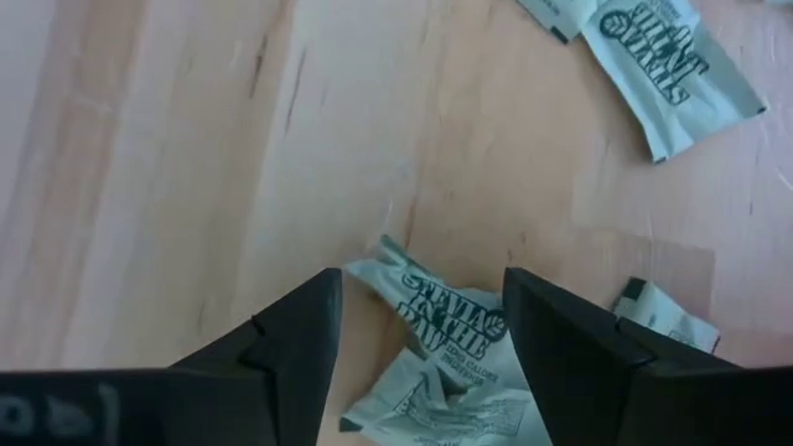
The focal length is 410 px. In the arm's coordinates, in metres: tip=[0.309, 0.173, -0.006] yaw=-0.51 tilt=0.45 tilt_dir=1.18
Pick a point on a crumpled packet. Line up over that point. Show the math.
Crumpled packet: pixel (452, 325)
Going straight down, the gripper lands at: (433, 289)
Offset right in the image ≈ 0.005 m
Offset up in the image ≈ -0.009 m
Image right, in the arm's axes = (cos(yaw), sin(yaw)) = (cos(-0.51), sin(-0.51)) = (0.873, -0.488)
Image up, in the arm's axes = (-sin(yaw), cos(yaw)) = (0.488, 0.873)
Move = offset right * image right + offset up * image up = 0.005 * (0.873, -0.488) + (-0.009) * (0.488, 0.873) = (0.000, -0.010) m
Goal = tip + move = (0.309, 0.173) + (0.000, -0.010) = (0.309, 0.163) m
Length of the move = sqrt(0.000^2 + (-0.010)^2) = 0.010 m
Lined up already (within 0.02 m)? 0.010 < 0.02, so yes
